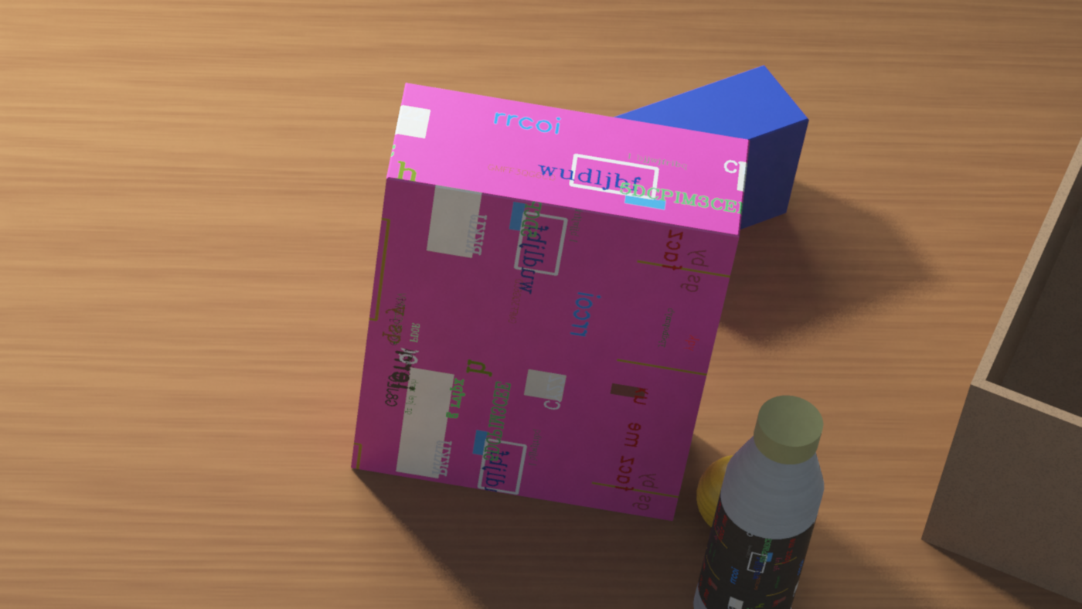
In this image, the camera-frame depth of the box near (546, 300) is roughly 1.67 m.
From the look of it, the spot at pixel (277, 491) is 1.76 m from the camera.
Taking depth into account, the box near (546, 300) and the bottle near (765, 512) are 0.14 m apart.
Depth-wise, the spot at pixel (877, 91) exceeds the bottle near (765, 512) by 0.34 m.
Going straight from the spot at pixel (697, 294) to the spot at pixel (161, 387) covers 0.30 m.
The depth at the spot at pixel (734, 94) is 1.87 m.
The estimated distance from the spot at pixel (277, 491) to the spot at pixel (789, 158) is 0.33 m.
